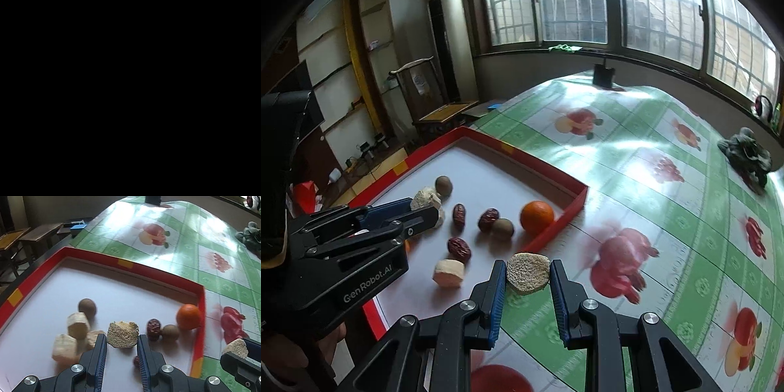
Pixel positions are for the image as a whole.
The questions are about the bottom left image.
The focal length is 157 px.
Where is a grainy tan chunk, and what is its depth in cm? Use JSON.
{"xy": [123, 334], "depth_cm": 11.8}
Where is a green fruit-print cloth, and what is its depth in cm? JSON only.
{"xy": [211, 258], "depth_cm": 33.5}
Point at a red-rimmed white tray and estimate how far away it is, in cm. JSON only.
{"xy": [133, 265], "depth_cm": 24.9}
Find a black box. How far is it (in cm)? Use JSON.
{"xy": [153, 196], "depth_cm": 44.0}
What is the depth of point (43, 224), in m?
1.24
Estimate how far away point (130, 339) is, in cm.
11.6
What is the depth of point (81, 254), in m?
0.27
